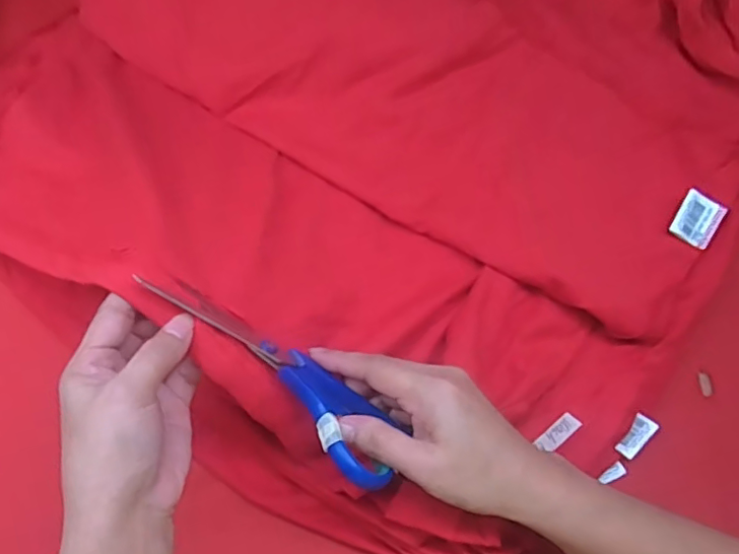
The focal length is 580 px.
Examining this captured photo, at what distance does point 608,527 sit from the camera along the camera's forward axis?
0.303m

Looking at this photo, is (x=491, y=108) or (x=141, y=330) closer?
(x=141, y=330)

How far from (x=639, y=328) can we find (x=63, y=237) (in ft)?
1.332

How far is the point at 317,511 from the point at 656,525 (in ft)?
0.696

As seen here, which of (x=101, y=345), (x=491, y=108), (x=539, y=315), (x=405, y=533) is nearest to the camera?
(x=101, y=345)

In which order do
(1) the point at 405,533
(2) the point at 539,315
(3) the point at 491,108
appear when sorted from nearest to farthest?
(1) the point at 405,533 → (2) the point at 539,315 → (3) the point at 491,108

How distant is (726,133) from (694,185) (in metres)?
0.043

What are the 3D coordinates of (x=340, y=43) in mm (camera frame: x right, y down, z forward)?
(-23, -174, 456)

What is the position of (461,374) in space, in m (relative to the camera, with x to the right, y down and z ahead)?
(0.052, 0.057, 0.333)

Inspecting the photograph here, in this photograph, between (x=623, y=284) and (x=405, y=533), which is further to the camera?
(x=623, y=284)

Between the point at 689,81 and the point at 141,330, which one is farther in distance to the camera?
the point at 689,81

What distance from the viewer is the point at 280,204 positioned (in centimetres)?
42.0

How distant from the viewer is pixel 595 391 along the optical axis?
404 millimetres

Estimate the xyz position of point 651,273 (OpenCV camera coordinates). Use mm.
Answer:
(201, -1, 428)

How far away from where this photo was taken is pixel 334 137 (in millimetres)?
461

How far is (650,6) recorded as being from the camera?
0.495 meters

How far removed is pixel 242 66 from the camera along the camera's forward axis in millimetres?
454

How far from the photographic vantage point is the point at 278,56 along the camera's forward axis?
454 mm

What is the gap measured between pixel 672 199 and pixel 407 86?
210mm

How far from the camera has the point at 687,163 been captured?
444 mm

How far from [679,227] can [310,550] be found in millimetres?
352

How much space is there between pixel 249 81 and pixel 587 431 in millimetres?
355

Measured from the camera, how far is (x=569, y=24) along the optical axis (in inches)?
19.18
